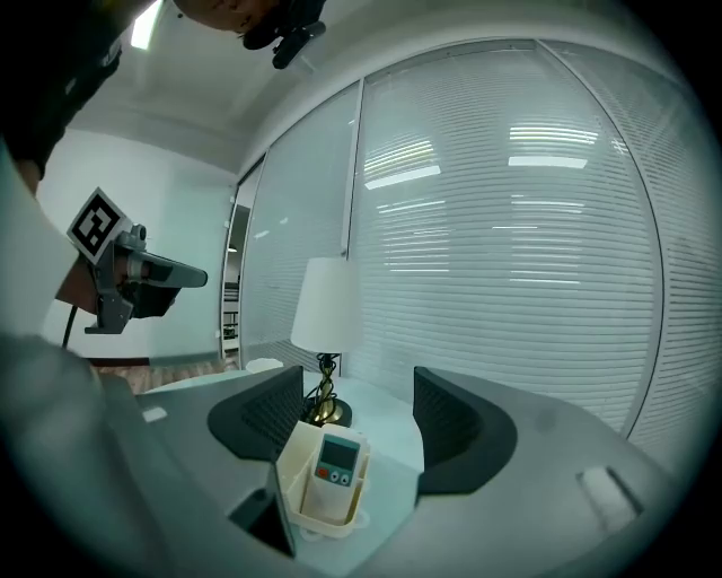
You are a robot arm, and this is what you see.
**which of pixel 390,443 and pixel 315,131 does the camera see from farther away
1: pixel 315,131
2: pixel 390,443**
1

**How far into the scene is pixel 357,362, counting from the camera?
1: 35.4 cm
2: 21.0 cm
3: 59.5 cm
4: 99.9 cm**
3

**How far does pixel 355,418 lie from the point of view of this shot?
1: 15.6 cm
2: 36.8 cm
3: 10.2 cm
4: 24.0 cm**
2

